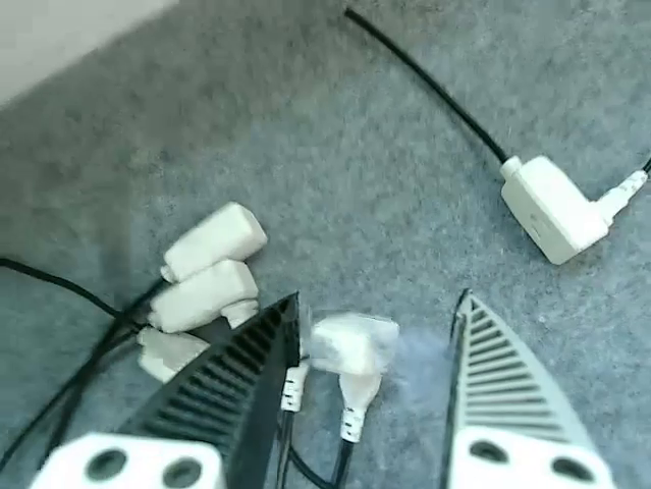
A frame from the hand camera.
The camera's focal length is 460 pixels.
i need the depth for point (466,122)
approximately 24.0 centimeters

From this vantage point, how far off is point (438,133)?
approximately 24.2 centimeters

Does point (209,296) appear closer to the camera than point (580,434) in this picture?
no

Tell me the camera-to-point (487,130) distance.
approximately 23.9 centimeters

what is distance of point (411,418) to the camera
approximately 22.3 centimeters

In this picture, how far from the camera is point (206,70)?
approximately 26.3 centimeters

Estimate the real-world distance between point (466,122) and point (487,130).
approximately 1.2 centimeters

